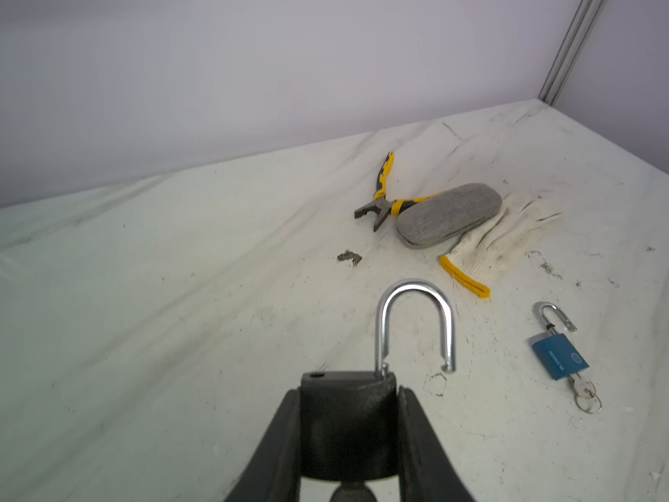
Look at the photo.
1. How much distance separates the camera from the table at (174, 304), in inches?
13.4 inches
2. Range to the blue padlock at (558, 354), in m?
0.265 meters
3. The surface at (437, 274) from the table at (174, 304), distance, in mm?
315 millimeters
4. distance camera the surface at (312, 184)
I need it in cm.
46.7 centimeters
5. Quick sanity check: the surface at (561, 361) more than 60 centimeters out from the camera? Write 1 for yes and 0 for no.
0
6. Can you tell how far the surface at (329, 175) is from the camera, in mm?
480 millimeters
